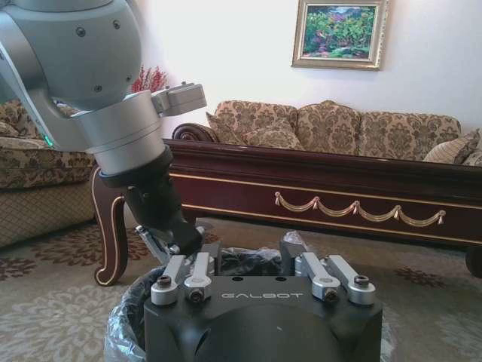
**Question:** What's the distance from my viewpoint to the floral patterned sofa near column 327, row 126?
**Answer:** Somewhere near 2502 millimeters.

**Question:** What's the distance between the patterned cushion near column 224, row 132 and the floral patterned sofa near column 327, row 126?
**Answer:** Somewhere around 921 millimeters.

